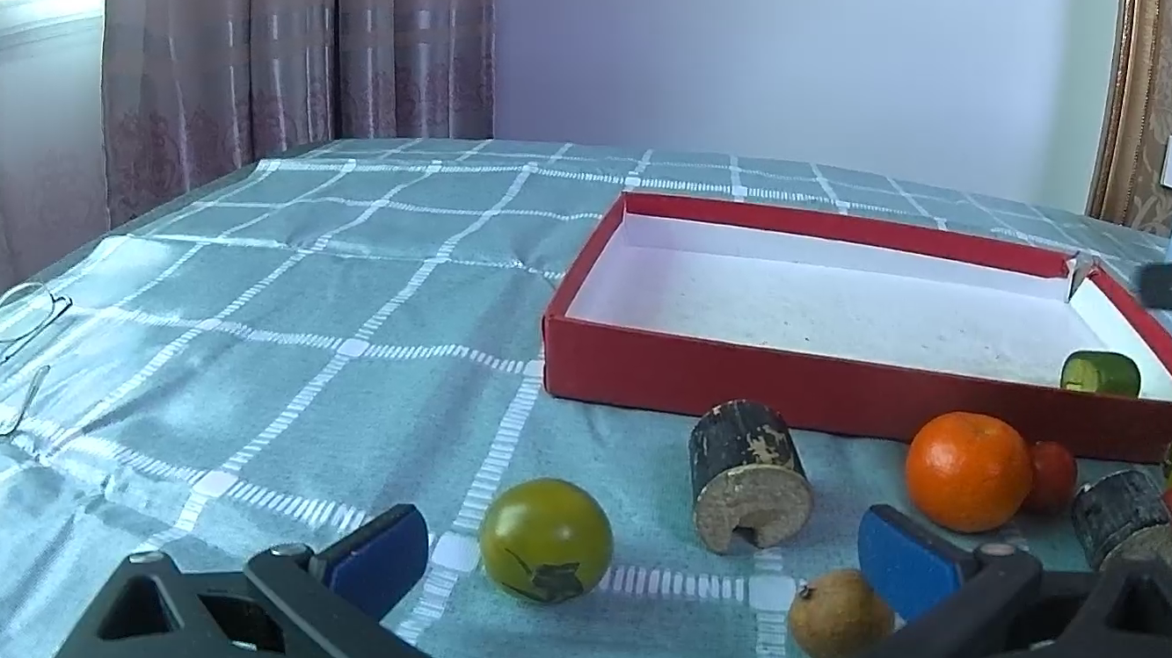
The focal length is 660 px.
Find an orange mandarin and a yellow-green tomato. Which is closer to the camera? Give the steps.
Orange mandarin: pixel (970, 469), depth ≈ 18.4 cm
Yellow-green tomato: pixel (543, 538), depth ≈ 15.2 cm
Compare the depths: 15.2 < 18.4
Closer: yellow-green tomato
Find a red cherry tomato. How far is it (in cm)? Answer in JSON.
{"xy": [1051, 476], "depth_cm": 19.2}
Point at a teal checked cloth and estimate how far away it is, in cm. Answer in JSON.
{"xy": [251, 357], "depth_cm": 25.5}
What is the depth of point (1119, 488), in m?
0.168
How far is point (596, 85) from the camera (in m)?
1.228
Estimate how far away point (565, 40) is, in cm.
120.4
